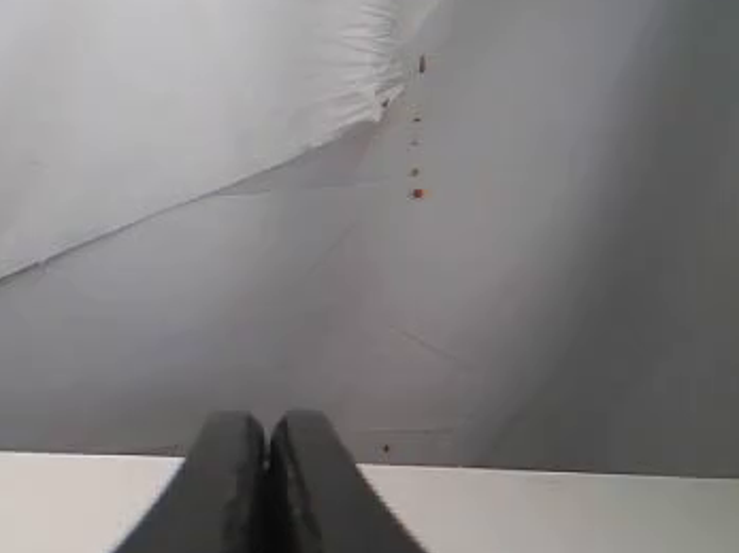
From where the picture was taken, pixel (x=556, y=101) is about 86.1 centimetres away.
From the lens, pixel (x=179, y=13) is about 81.0 centimetres away.
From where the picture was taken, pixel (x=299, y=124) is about 84.8 centimetres away.
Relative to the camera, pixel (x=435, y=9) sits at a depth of 82.9 centimetres.
